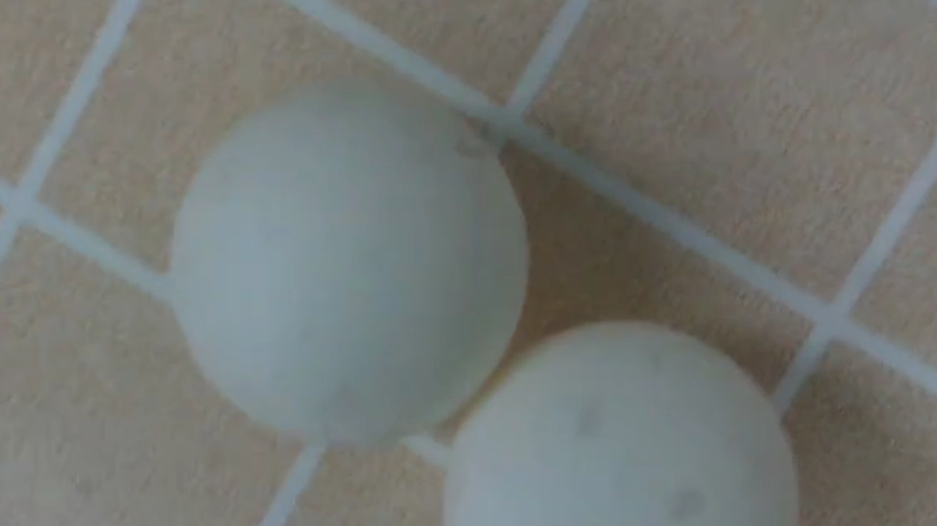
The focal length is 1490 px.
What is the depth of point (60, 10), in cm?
18.4
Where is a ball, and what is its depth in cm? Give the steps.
Location: (350, 244)
Edges: (268, 426), (431, 101)
Apparent size = sqrt((431 - 268)**2 + (426 - 101)**2) = 364 px
Real size ~ 3.9 cm
Depth = focal length * real size / apparent size = 1490 * 3.9 / 364 = 16.0 cm
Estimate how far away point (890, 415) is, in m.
0.187
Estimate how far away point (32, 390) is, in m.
0.190
